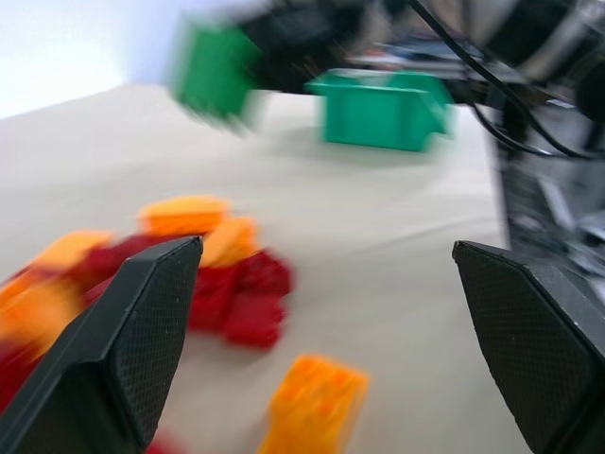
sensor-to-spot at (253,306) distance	21.8 cm
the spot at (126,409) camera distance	6.1 cm
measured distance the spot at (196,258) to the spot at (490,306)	7.3 cm
